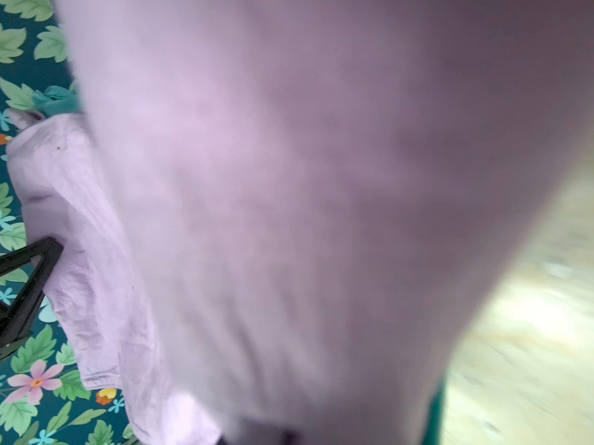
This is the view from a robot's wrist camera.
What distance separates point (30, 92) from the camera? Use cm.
34.1 cm
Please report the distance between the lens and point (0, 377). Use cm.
38.9 cm
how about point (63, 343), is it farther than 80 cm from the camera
No
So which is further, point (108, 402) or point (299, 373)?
Point (108, 402)
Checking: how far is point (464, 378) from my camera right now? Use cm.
15.7 cm
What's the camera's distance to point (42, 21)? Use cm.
33.2 cm
